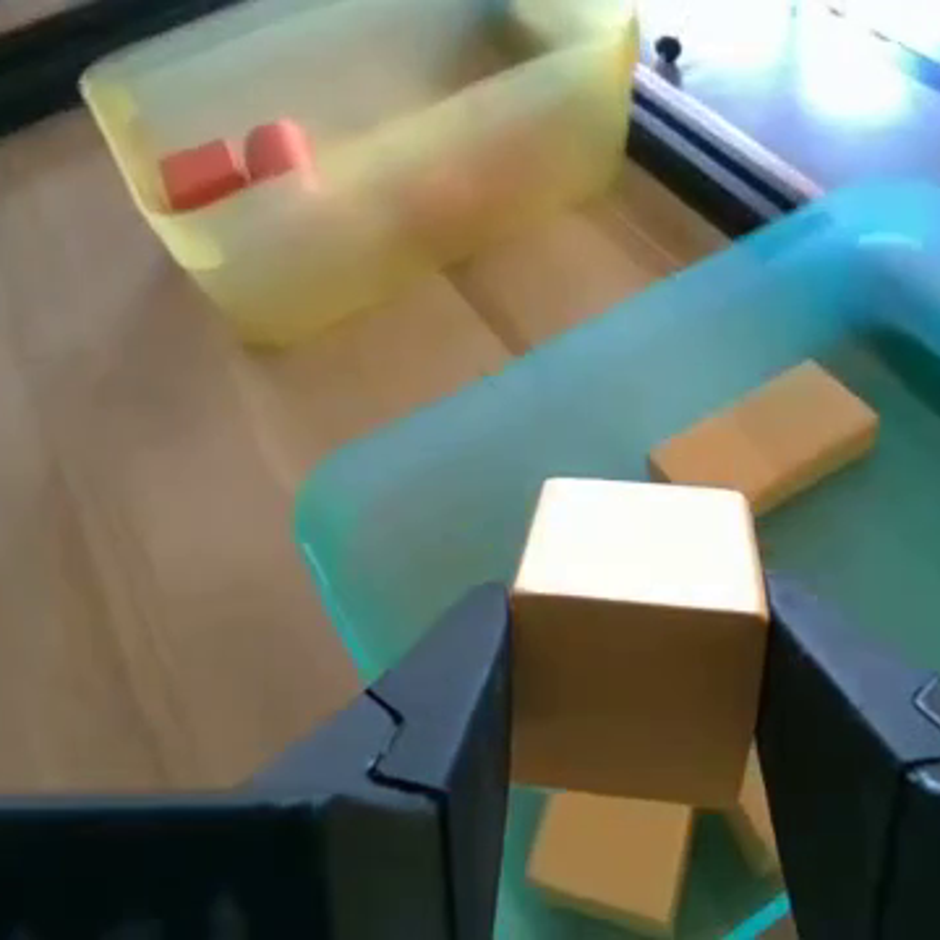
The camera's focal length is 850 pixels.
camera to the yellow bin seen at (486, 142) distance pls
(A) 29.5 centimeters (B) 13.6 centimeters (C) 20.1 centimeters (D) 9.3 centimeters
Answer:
(A)
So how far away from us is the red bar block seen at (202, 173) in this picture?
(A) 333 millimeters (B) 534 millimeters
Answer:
(A)
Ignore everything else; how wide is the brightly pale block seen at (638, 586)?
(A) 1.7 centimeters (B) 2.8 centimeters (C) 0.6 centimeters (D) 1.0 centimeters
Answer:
(B)
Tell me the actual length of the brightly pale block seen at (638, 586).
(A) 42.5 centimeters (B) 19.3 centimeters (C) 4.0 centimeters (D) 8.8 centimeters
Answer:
(C)
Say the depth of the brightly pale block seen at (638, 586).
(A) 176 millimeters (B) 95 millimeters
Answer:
(B)
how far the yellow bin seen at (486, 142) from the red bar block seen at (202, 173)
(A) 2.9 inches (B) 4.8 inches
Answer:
(B)
